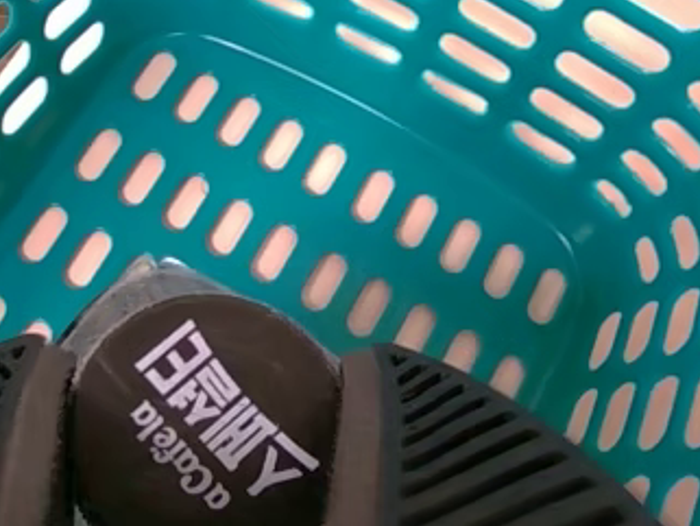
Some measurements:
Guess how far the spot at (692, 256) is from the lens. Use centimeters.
It's 26.3 centimeters away.

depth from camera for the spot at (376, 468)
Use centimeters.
About 9.7 centimeters from the camera.

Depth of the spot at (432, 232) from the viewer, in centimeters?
31.1 centimeters or so.

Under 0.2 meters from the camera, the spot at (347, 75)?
No

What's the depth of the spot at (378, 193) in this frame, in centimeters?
The camera is 31.1 centimeters from the spot at (378, 193).

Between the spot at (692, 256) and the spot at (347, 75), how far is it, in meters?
Best guess: 0.130 meters.

